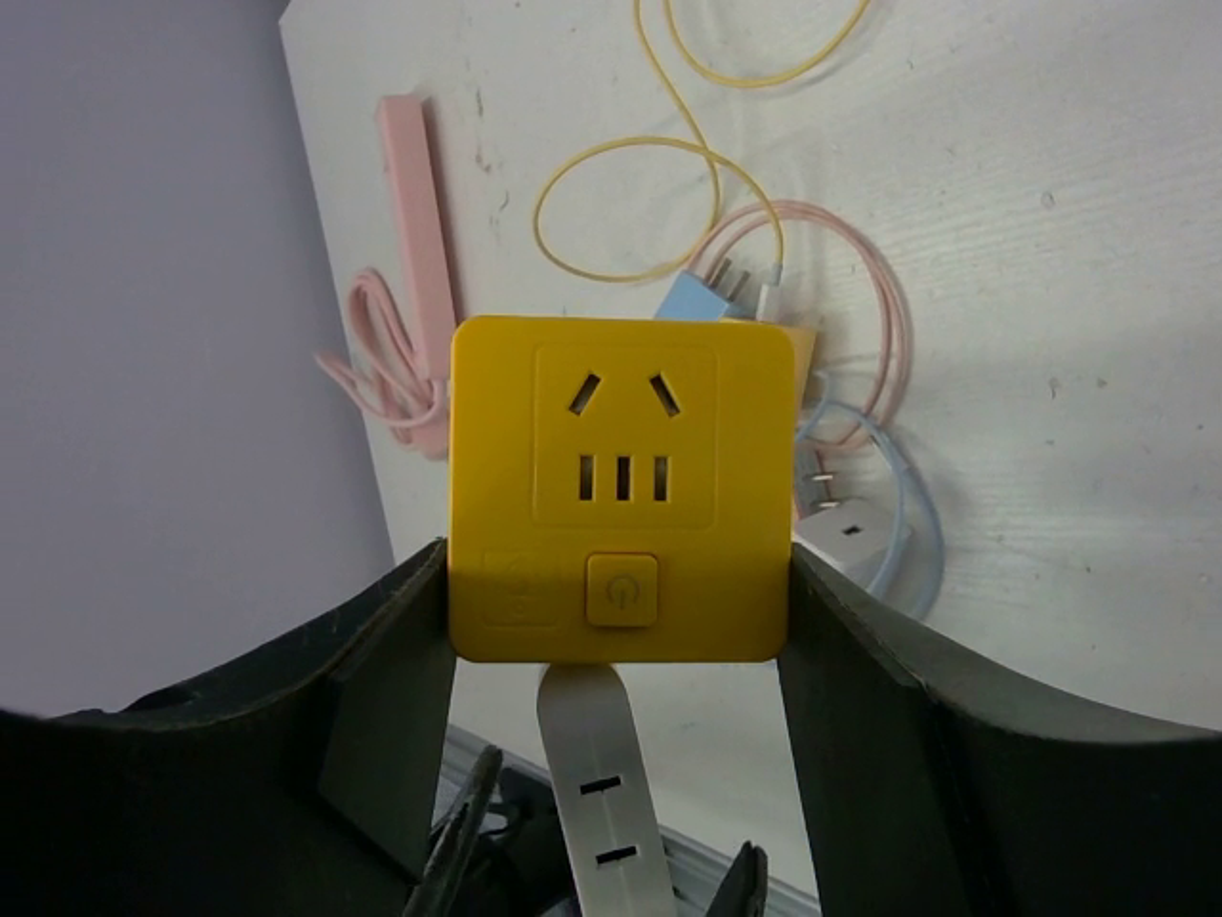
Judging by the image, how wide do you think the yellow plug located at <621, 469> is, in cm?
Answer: approx. 5.7 cm
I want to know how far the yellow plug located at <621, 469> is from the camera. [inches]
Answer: approx. 5.0 in
